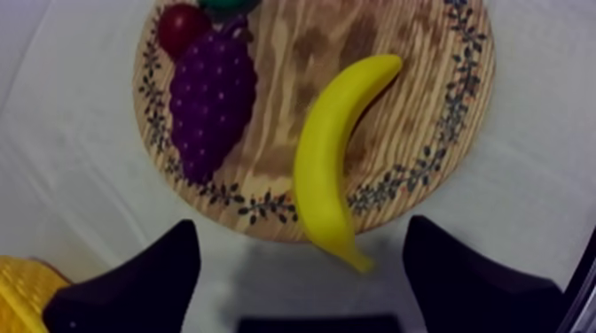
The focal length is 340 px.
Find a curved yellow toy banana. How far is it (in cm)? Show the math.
Position in the image: (321, 164)
Edge pixels: (327, 252), (355, 62)
Size in the image = √((355 - 327)² + (252 - 62)²) = 192 px
Actual size ≈ 14.1 cm
Depth = focal length · actual size / size in the image = 340 · 14.1 / 192 = 25.0 cm
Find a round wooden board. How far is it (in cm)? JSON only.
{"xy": [427, 106], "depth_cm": 25.0}
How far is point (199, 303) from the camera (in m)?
0.29
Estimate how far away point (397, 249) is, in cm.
25.4
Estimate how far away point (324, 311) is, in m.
0.26
